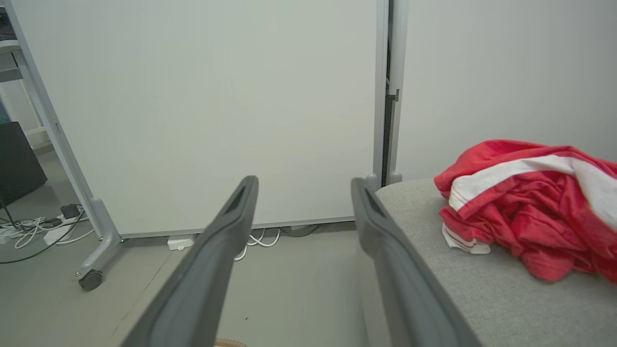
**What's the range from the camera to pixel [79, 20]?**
0.584 m

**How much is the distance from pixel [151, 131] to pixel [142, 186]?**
0.204 m

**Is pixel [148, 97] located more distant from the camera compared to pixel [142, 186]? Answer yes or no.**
no

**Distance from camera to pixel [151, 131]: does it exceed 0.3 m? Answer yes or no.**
yes

